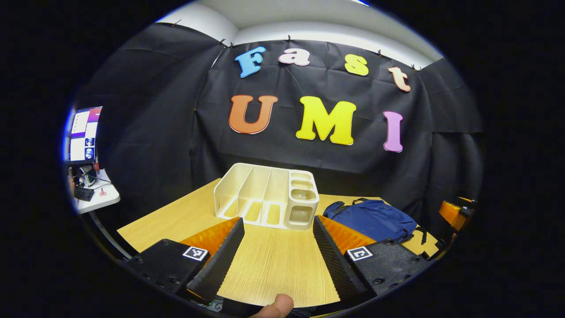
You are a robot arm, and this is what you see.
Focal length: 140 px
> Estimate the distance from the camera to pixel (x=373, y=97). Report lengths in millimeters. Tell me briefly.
644 mm from the camera.
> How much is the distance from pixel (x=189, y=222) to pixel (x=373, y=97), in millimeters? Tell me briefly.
roughly 1142 mm
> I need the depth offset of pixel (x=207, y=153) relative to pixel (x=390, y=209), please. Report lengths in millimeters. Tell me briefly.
Estimated 401 mm.
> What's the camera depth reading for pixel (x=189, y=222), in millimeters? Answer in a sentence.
That's 340 mm.
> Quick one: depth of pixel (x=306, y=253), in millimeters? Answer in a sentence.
It's 299 mm away.
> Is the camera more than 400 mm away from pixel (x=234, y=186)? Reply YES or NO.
YES.
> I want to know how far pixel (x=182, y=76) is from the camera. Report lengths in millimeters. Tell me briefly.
Estimated at 562 mm.
